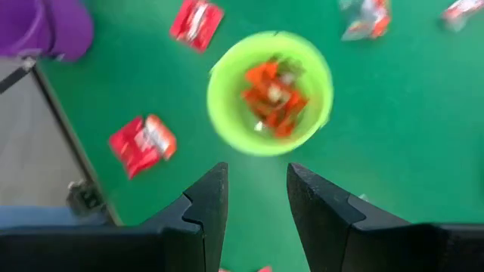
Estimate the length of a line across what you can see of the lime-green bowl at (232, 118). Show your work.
Physical size ≈ 15.1 cm
Opposite edges: (207, 94), (332, 94)
Size in the image = 332 − 207 = 125 px
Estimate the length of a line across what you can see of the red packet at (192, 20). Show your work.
Physical size ≈ 7.5 cm
Opposite edges: (178, 13), (214, 32)
Size in the image = √((214 − 178)² + (32 − 13)²) = 41 px
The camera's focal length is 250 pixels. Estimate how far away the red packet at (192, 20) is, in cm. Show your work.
Distance = focal length × physical size ÷ size in the image = 250 × 7.5 ÷ 41 = 45.7 cm
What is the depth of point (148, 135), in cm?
43.7
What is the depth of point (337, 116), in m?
0.391
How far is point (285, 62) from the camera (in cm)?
35.9
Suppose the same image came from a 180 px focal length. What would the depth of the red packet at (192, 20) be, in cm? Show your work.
Distance = focal length × physical size ÷ size in the image = 180 × 7.5 ÷ 41 = 32.9 cm
